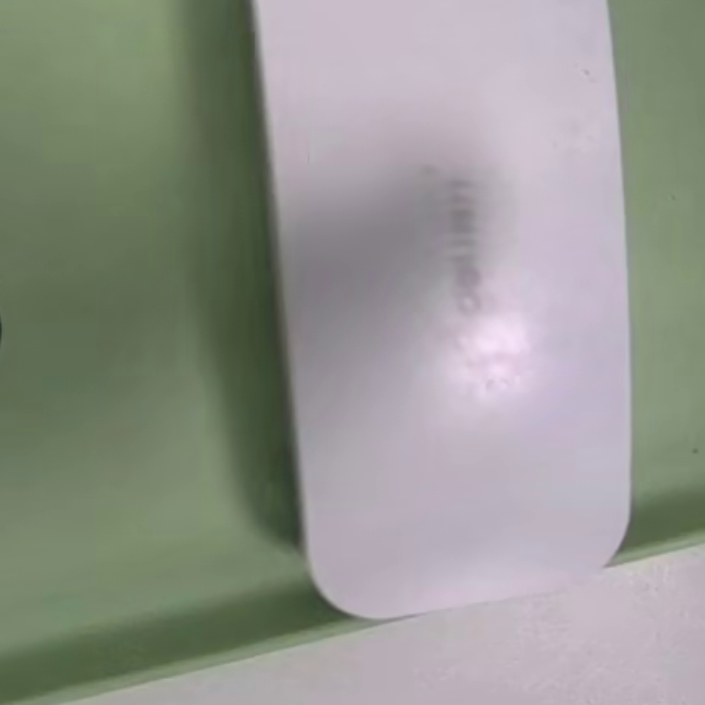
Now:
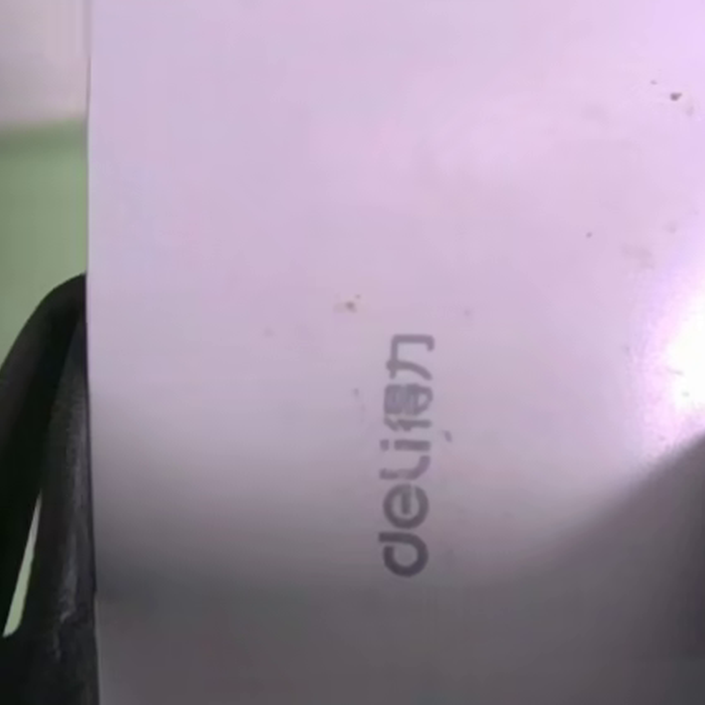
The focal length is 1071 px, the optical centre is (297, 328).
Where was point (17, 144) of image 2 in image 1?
out of view
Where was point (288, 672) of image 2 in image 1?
out of view
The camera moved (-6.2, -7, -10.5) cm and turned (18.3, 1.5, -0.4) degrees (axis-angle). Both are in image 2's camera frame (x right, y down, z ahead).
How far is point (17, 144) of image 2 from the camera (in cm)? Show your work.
In image 1: out of view, so can't triangulate
Depth by eye ≈ 31.0 cm
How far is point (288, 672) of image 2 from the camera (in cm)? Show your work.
In image 1: out of view, so can't triangulate
Depth by eye ≈ 11.1 cm
